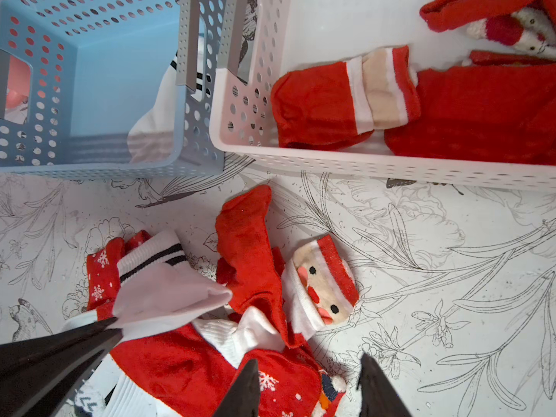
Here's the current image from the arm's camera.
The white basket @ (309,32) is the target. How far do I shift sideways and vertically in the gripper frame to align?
Left by 0.002 m, then up by 0.137 m
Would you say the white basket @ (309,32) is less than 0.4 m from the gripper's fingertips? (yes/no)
Yes
